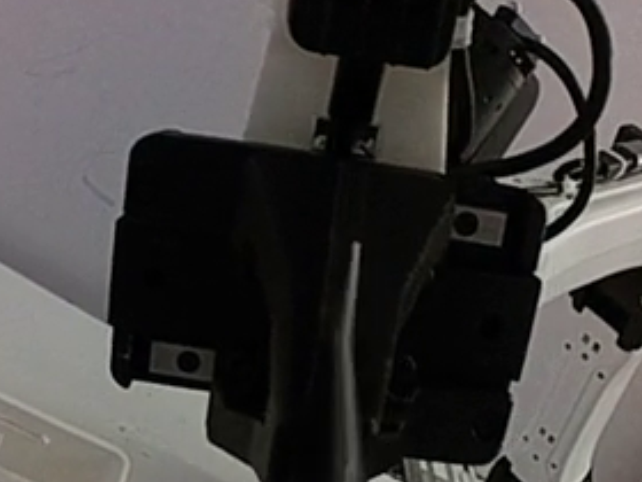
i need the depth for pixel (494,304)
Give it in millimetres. About 190 millimetres.
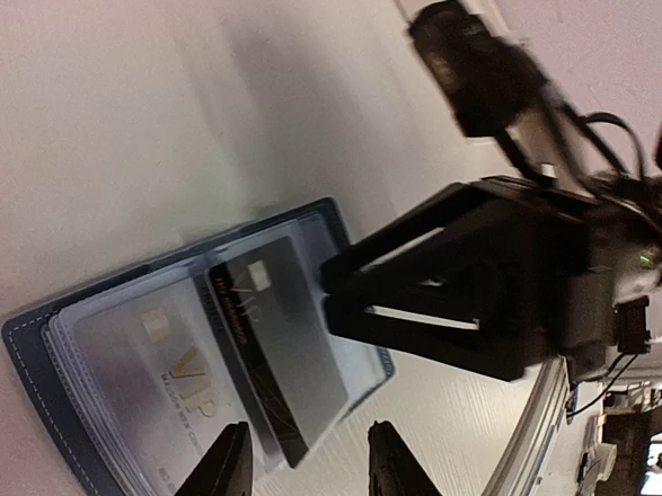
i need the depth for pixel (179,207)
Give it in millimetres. About 143 millimetres.
